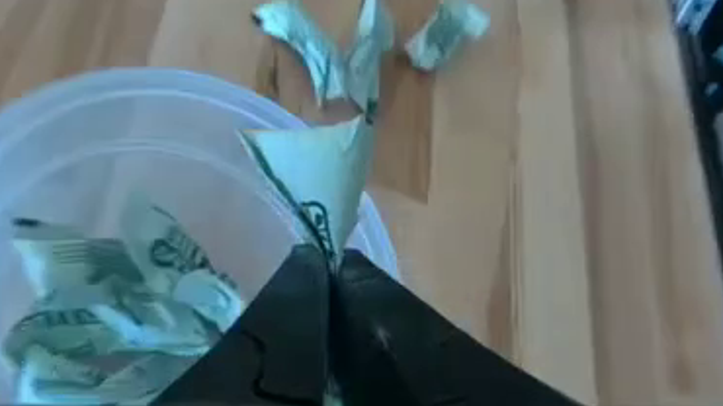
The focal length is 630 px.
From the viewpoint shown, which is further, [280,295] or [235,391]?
[280,295]

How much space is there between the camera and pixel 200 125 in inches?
6.36

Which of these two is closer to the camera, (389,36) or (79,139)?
(79,139)

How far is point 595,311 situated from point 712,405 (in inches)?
2.89

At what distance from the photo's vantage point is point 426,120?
30.5 centimetres

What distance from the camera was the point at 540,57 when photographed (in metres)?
0.367

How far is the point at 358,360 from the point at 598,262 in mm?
265

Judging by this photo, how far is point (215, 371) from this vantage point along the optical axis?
0.065m

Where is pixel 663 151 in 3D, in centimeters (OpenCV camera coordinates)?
(17.1, -3.0, 38.7)

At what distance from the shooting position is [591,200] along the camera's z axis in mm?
340

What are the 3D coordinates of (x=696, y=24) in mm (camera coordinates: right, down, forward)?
(229, -124, 464)

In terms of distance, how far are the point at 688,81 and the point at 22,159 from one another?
1.375ft

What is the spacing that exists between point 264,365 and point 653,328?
0.300 metres

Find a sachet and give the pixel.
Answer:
[319,168]

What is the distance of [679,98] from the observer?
0.418 m

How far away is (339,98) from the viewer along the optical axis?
0.283 meters

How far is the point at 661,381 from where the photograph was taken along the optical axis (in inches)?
12.32

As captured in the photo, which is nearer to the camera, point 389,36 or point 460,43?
point 389,36
